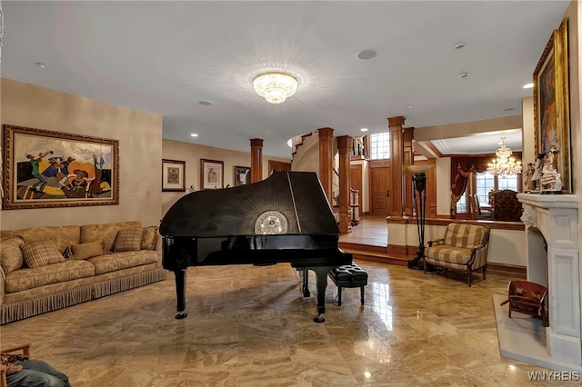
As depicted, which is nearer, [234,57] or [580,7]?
[580,7]

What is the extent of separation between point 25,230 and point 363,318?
4332mm

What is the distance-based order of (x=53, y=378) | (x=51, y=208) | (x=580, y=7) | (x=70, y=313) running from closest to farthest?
(x=53, y=378), (x=580, y=7), (x=70, y=313), (x=51, y=208)

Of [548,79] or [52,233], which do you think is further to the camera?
[52,233]

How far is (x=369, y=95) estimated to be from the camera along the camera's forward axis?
4.37 m

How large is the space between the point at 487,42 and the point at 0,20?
3933 mm

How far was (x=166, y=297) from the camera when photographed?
3844mm

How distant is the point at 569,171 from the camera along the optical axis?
2.36 metres

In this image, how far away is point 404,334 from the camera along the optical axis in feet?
9.23

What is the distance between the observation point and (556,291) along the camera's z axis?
2.31 metres

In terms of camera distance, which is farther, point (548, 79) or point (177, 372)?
point (548, 79)

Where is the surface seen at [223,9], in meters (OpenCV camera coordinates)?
(-0.55, -1.50, 2.33)

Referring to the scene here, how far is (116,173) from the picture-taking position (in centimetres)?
472

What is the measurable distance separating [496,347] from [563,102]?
2.20 meters

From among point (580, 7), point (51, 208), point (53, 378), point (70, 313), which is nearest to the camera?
point (53, 378)

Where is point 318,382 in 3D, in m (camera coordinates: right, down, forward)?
(0.21, 1.40, 2.12)

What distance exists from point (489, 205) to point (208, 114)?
35.8 feet

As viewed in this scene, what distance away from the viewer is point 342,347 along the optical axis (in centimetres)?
259

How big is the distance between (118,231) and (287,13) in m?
3.95

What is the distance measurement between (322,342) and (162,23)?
3.22 meters

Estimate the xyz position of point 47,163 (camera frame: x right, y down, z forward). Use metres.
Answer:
(-3.37, -0.41, 3.98)

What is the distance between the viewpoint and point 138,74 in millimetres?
3520

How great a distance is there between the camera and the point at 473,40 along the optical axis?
2.83 meters
